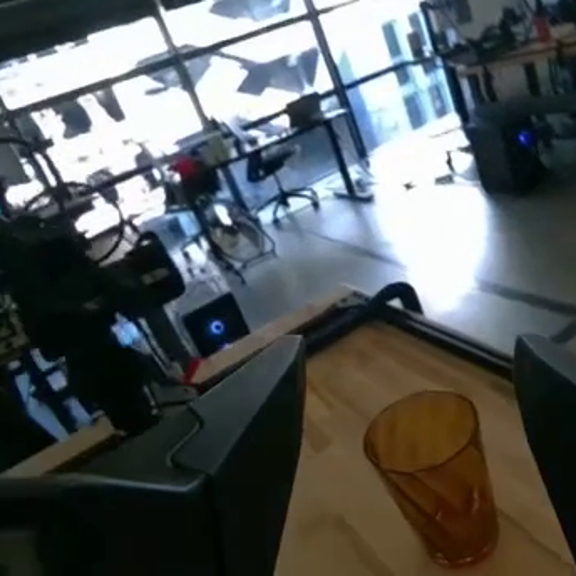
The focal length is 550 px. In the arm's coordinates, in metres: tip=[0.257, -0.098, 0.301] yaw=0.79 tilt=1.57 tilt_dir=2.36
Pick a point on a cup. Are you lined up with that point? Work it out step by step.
Cup: pixel (432, 469)
Where the gripper would land if it went straight down: below the picture
Offset right in the picture ≈ -0.044 m
Offset up in the picture ≈ 0.202 m
Picture right, in the arm's axes = (cos(yaw), sin(yaw)) = (cos(0.79), sin(0.79)) = (0.704, 0.710)
Picture up, in the arm's axes = (-sin(yaw), cos(yaw)) = (-0.710, 0.704)
Move = offset right × picture right + offset up × picture up = -0.044 × (0.704, 0.710) + 0.202 × (-0.710, 0.704) = (-0.174, 0.111) m
New position = tip + move = (0.257, -0.098) + (-0.174, 0.111) = (0.083, 0.013) m
Length of the move = √((-0.174)² + 0.111²) = 0.206 m
Lined up (within 0.02 m)? 0.206 ≥ 0.02, so no
